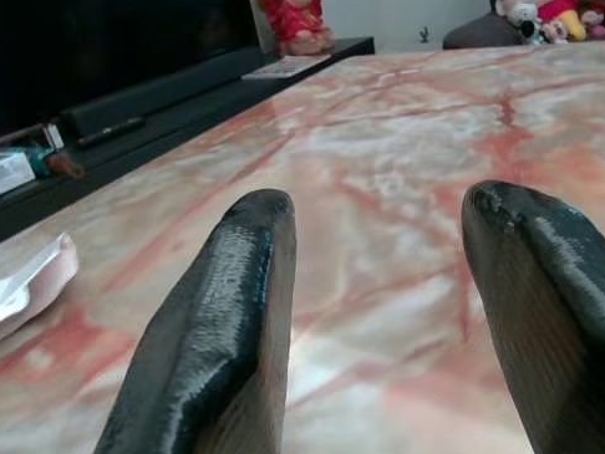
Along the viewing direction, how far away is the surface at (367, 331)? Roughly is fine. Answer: The depth is 26 centimetres.
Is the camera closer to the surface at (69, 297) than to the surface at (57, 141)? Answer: Yes
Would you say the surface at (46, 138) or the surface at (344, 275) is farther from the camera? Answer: That would be the surface at (46, 138).
